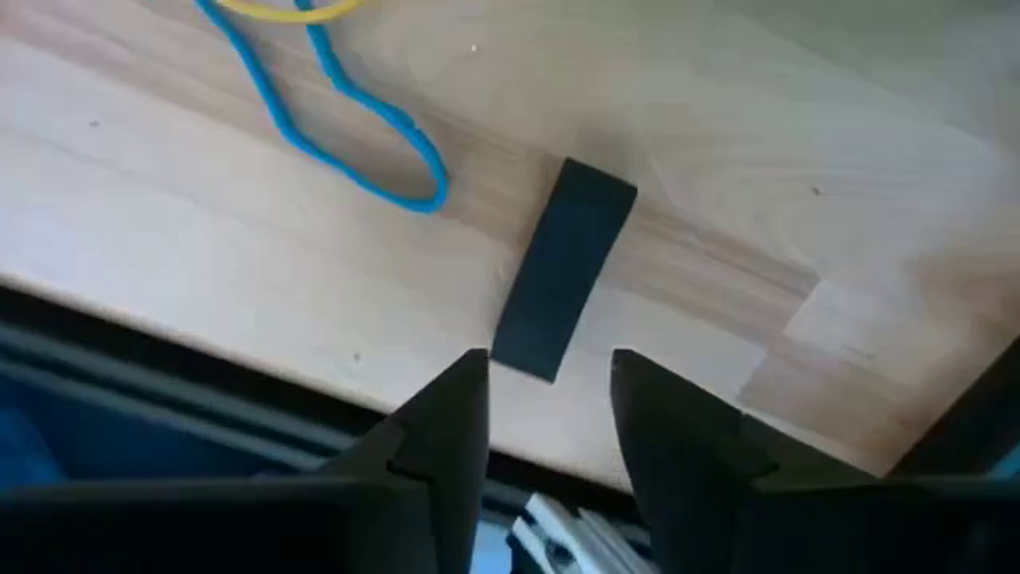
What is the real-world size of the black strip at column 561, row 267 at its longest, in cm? About 6 cm.
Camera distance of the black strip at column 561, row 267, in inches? 5 in or so.
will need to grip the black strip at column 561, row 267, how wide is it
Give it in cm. Best guess: 2 cm.
